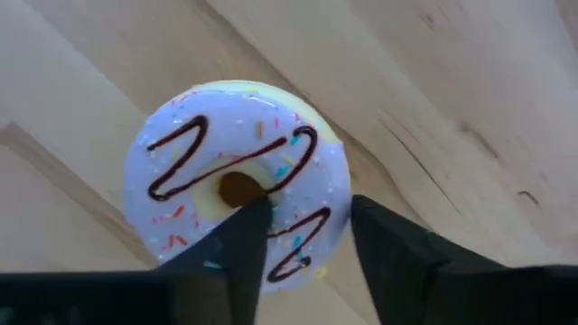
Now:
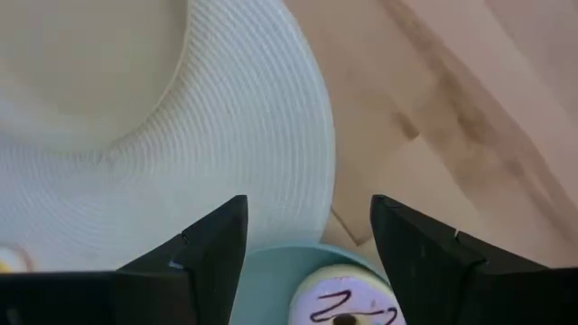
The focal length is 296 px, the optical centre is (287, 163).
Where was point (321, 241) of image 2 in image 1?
out of view
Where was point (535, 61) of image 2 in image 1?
out of view
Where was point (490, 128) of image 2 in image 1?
out of view
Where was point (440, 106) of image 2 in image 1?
out of view
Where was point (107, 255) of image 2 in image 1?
out of view
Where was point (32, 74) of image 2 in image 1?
out of view
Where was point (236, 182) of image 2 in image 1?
out of view
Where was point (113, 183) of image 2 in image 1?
out of view
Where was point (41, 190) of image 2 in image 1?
out of view
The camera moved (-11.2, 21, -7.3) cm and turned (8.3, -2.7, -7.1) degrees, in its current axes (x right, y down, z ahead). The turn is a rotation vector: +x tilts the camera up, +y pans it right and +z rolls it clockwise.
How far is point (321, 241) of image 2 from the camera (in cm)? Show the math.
Same point in image 1: out of view, so can't triangulate
Depth by eye ~ 23.1 cm
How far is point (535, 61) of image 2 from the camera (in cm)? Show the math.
Same point in image 1: out of view, so can't triangulate
Depth by eye ~ 20.5 cm
